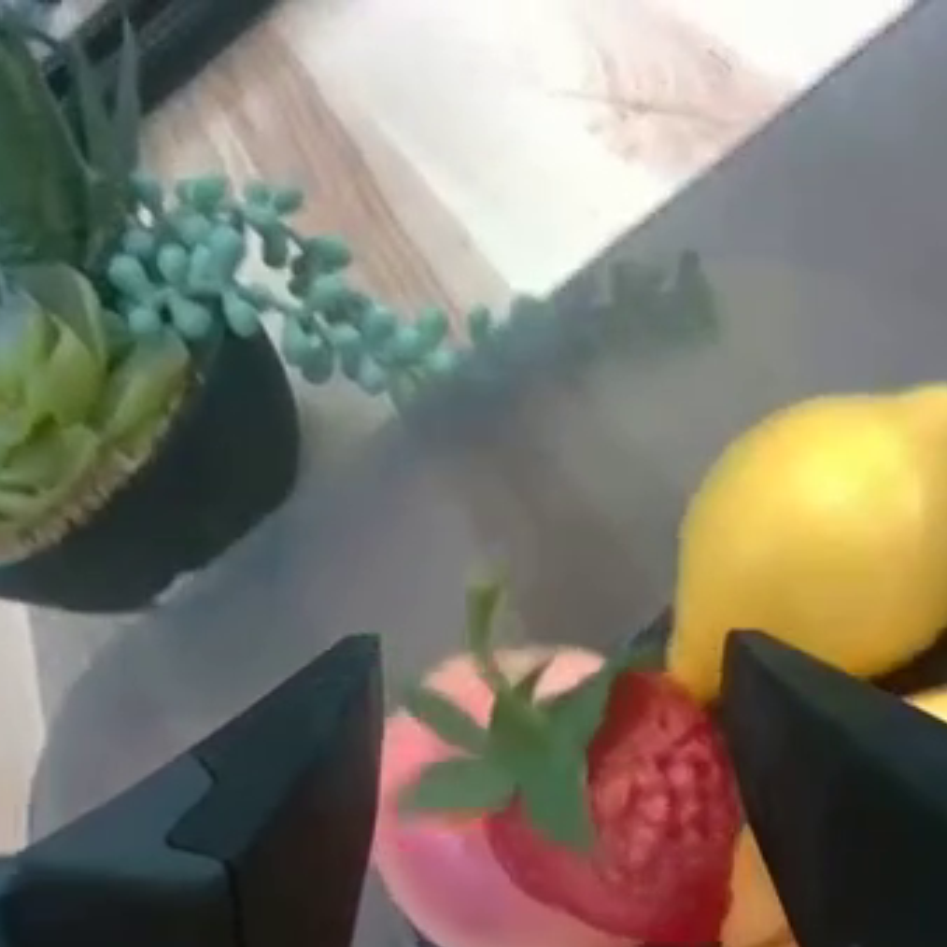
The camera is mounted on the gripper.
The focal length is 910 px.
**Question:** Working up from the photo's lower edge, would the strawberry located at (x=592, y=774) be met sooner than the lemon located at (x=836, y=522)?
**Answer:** yes

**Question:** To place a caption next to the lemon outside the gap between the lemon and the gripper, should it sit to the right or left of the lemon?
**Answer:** right

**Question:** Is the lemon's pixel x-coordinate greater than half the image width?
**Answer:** yes

